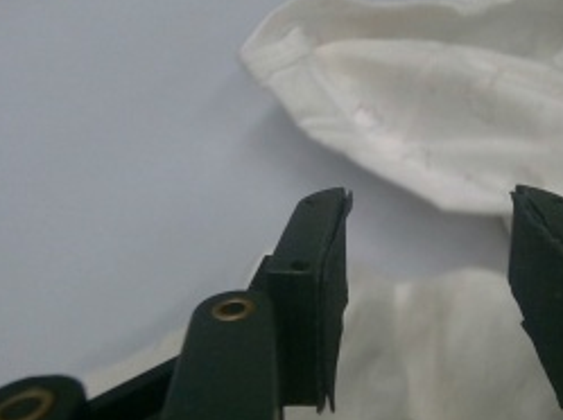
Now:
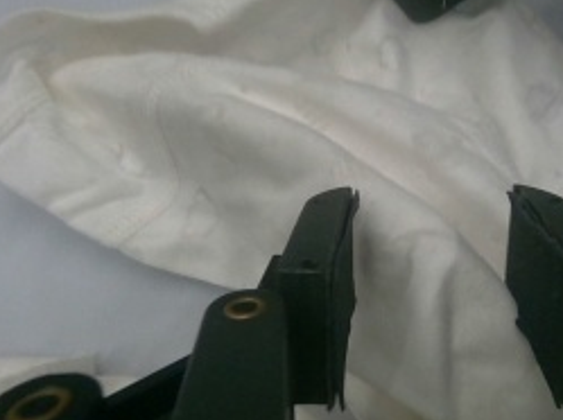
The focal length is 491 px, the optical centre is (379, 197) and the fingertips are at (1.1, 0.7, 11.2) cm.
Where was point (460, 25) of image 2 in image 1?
out of view
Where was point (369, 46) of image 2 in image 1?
out of view
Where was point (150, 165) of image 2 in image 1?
[386, 123]
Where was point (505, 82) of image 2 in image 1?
out of view
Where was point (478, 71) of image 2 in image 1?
out of view
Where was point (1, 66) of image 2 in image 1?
[282, 28]
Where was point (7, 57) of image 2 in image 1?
[289, 23]
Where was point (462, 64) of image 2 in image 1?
out of view
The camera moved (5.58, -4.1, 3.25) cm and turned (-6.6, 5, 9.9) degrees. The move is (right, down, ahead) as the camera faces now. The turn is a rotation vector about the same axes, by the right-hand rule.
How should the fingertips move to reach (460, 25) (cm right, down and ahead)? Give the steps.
In image 1: out of view, so can't triangulate
Depth ≈ 18.3 cm
Right of the camera = (x - centre x) × depth / focal length = (460 - 379) × 18.3 / 491 = 3.0 cm
Down from the camera = (y - centre y) × depth / focal length = (25 - 197) × 18.3 / 491 = -6.4 cm
Offset = (right, down, depth) - fingertips = (3.0, -6.4, 18.3) - (1.1, 0.7, 11.2) = (1.9, -7.1, 7.1) cm
Between the fingers? no
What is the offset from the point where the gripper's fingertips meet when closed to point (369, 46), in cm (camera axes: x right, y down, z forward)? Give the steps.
In image 1: out of view, so can't triangulate
Depth ≈ 18.4 cm
Right of the camera = (x - centre x) × depth / focal length = (369 - 379) × 18.4 / 491 = -0.4 cm
Down from the camera = (y - centre y) × depth / focal length = (46 - 197) × 18.4 / 491 = -5.7 cm
Offset = (right, down, depth) - fingertips = (-0.4, -5.7, 18.4) - (1.1, 0.7, 11.2) = (-1.5, -6.4, 7.2) cm
Between the fingers? no
